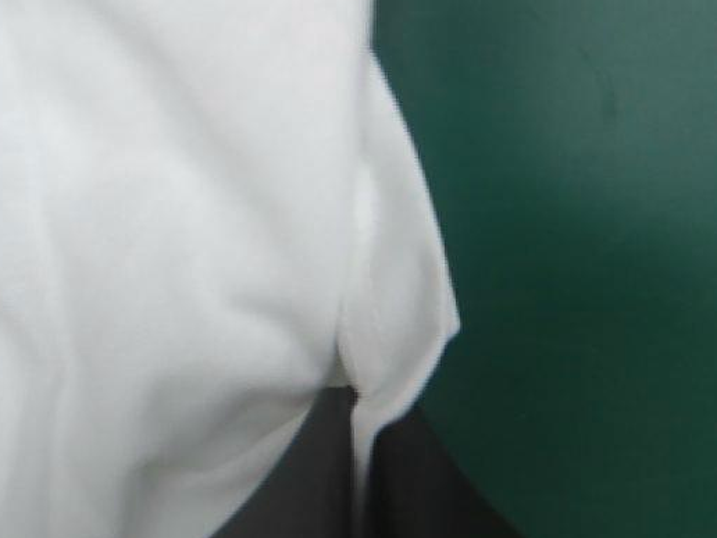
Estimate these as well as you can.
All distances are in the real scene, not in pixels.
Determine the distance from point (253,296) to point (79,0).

5.9 cm.

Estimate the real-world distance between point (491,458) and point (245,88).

9.1 cm.

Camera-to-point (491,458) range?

14.8 cm.

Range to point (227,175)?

12.1 cm.

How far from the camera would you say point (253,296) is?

12.2 cm.

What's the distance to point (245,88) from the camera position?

11.6 cm.

